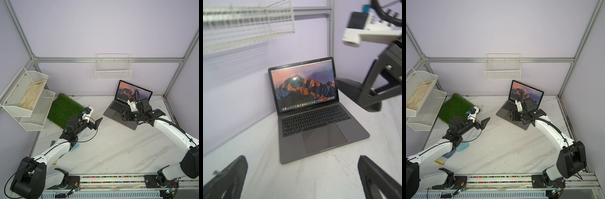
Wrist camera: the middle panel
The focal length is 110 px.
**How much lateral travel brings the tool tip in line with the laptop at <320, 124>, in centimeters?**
6.1 centimeters to the right to line up with the laptop at <320, 124>.

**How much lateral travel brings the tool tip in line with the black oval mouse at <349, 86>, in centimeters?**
8.1 centimeters to the right to line up with the black oval mouse at <349, 86>.

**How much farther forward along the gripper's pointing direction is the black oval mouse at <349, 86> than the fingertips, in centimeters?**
Around 12.8 centimeters to go.

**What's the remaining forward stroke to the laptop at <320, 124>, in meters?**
It's 0.289 meters.

